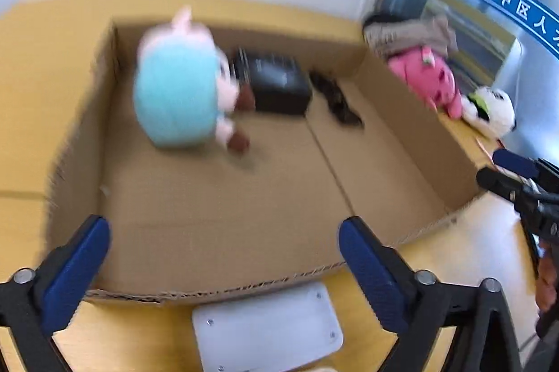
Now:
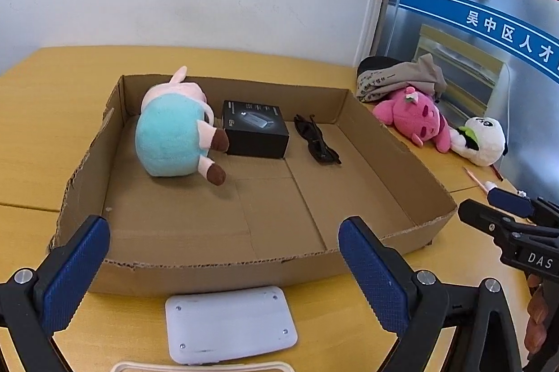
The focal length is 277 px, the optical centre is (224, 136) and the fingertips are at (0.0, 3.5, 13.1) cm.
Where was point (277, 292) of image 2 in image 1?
[321, 289]
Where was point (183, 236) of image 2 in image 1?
[201, 222]
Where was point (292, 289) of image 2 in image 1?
[335, 279]
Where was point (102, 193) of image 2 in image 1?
[96, 171]
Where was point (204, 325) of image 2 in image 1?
[242, 340]
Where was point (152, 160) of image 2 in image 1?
[157, 128]
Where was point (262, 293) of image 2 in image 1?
[304, 293]
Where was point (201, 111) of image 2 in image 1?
[218, 65]
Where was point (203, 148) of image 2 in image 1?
[224, 111]
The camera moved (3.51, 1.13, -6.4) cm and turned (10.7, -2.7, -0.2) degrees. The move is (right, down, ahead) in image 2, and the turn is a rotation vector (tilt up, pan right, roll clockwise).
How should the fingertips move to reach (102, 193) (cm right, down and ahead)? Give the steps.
Same point in image 1: (96, 171)
Lens distortion: too large to triangulate
Depth by eye ≈ 30.4 cm
Right of the camera ≈ -14.6 cm
Down from the camera ≈ 6.8 cm
From the fingertips = (right, down, depth) - fingertips = (-14.6, 6.8, 30.4) - (0.0, 3.5, 13.1) = (-14.6, 3.3, 17.3) cm
Between the fingers? no
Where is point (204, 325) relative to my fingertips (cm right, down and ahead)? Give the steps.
Same point in image 1: (242, 340)
Lens distortion: too large to triangulate
Depth by eye ≈ 18.2 cm
Right of the camera ≈ -1.6 cm
Down from the camera ≈ 15.1 cm
From the fingertips = (right, down, depth) - fingertips = (-1.6, 15.1, 18.2) - (0.0, 3.5, 13.1) = (-1.6, 11.6, 5.1) cm
Between the fingers? no
